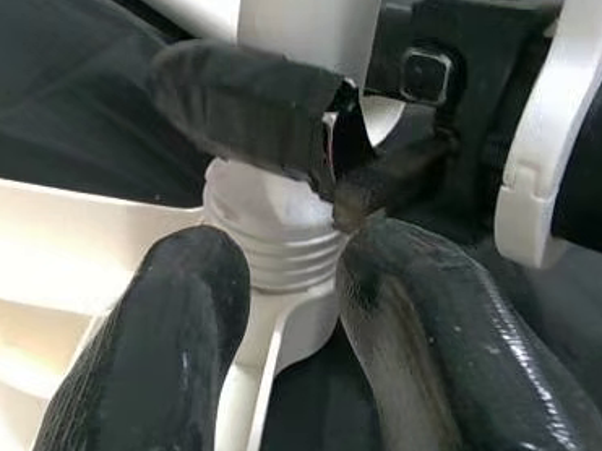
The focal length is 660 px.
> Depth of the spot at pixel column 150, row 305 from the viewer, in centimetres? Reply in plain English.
From the viewpoint of this photo, the spot at pixel column 150, row 305 is 7.2 centimetres away.
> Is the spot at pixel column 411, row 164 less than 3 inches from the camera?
no
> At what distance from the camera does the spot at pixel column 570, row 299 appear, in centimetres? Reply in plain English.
The depth of the spot at pixel column 570, row 299 is 29.1 centimetres.
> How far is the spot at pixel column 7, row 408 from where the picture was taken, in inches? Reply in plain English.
The spot at pixel column 7, row 408 is at a depth of 7.4 inches.
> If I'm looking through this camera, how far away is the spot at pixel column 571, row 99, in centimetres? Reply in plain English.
Looking through the camera, the spot at pixel column 571, row 99 is about 13.7 centimetres away.
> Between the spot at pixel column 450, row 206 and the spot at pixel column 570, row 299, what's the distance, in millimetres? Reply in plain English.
The 3D distance between the spot at pixel column 450, row 206 and the spot at pixel column 570, row 299 comes to 154 millimetres.
